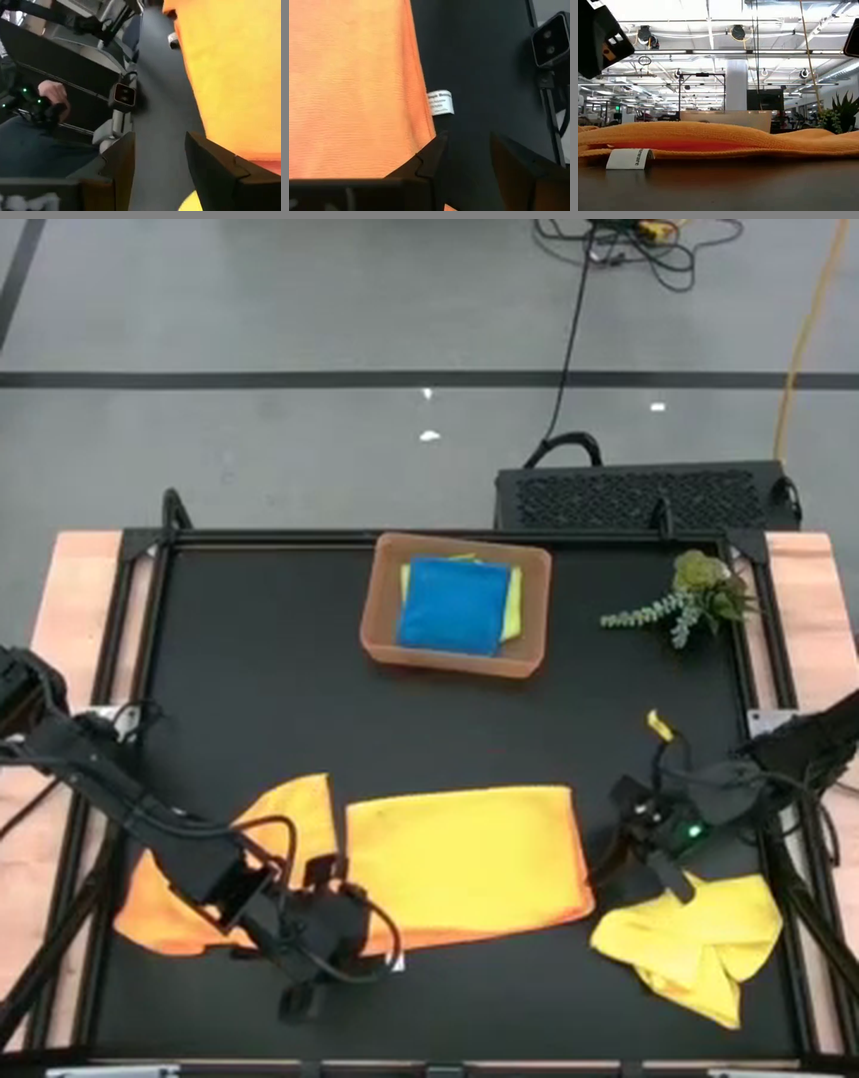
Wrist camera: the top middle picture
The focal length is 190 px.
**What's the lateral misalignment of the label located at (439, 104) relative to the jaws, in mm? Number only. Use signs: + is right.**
-23

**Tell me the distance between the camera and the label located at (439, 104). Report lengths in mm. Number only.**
176

